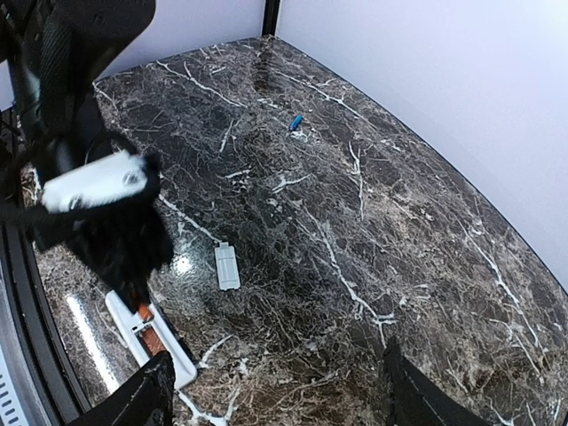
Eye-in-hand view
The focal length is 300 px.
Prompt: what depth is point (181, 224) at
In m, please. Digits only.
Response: 0.384

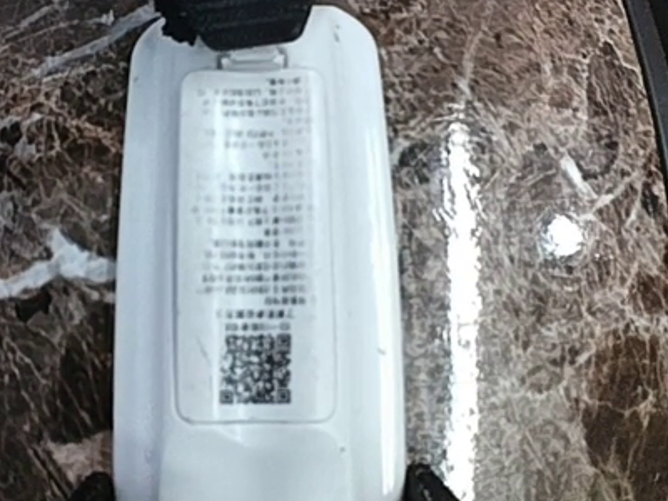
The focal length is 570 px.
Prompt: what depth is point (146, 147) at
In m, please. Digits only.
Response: 0.096

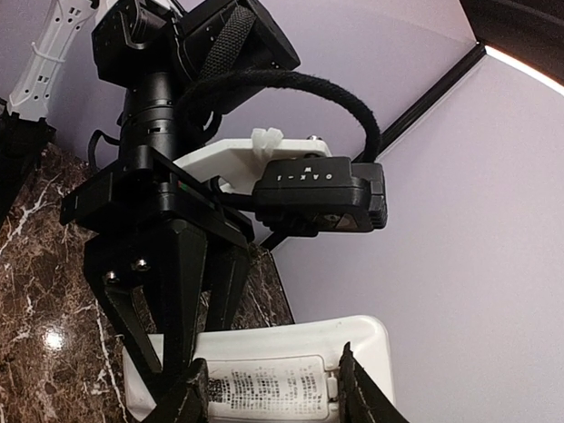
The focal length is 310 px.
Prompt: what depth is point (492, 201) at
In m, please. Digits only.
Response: 0.598

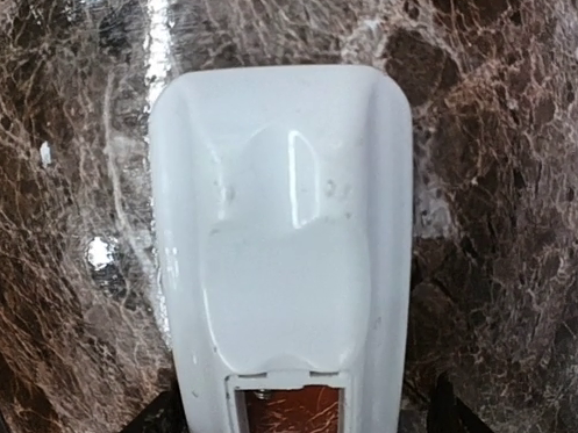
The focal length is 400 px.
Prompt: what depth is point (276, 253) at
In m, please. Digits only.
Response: 0.066

